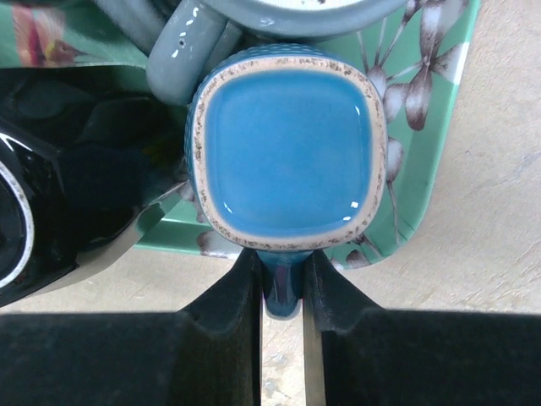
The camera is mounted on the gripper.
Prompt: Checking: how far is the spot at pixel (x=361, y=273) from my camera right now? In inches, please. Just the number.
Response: 9.0

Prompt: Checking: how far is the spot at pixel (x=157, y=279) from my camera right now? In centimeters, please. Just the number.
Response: 23.3

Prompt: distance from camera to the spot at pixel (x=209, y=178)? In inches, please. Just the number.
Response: 3.7

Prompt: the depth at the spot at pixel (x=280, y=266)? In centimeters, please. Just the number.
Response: 11.1

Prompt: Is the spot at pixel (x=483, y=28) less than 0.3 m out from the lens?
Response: Yes

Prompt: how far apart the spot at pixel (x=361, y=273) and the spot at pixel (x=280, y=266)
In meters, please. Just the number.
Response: 0.131

